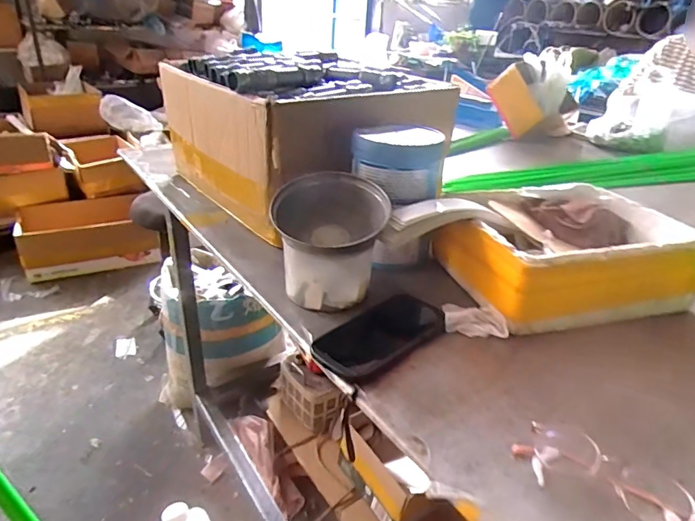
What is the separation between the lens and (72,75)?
2297mm

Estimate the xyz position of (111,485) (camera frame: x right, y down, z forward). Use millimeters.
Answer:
(-575, 547, 1167)

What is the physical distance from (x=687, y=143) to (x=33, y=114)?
255.6 centimetres

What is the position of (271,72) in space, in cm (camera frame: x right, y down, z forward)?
(-11.2, -27.8, 70.8)

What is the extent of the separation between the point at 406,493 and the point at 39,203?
1890mm

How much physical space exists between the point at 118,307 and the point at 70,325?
0.216m

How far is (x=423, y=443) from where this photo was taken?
0.420 m

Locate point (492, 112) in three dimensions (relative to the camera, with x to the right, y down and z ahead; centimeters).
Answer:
(45.8, -46.9, 151.4)

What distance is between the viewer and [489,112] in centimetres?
151.1

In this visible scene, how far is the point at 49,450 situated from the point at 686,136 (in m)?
1.985

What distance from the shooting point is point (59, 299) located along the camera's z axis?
6.220ft

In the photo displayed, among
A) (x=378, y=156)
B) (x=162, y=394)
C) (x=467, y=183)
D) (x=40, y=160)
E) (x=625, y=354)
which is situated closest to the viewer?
(x=625, y=354)

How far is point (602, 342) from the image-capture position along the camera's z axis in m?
0.558

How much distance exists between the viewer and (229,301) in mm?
1280

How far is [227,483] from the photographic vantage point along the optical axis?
4.037 feet

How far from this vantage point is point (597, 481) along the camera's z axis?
376 mm

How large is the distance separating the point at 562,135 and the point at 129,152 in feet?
3.936

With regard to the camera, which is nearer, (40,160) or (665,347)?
(665,347)

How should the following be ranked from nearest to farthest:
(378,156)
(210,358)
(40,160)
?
(378,156), (210,358), (40,160)

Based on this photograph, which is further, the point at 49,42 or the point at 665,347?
the point at 49,42

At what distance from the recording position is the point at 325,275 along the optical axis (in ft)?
1.960

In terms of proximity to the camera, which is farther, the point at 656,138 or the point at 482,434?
the point at 656,138
